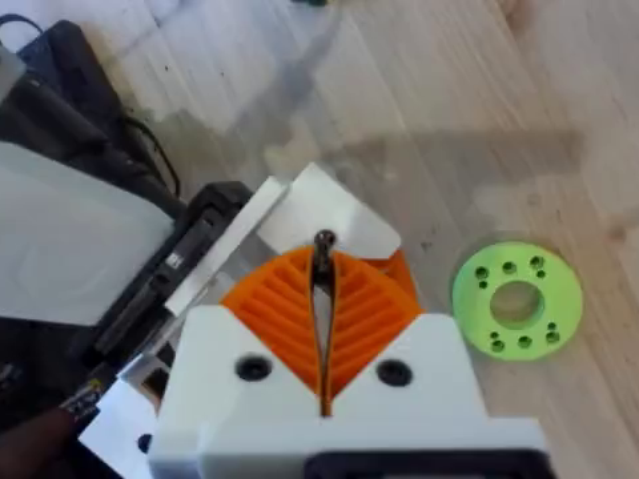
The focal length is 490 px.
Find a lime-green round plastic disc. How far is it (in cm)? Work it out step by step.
Position in the image: (509, 261)
Endpoints: (517, 242), (517, 359)
Size in pixels = 359 - 242 = 117 px
Real size ≈ 9.0 cm
Distance = focal length * real size / size in pixels = 490 * 9.0 / 117 = 37.7 cm
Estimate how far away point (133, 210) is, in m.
0.193
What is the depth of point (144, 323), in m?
0.218
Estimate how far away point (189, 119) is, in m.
0.397
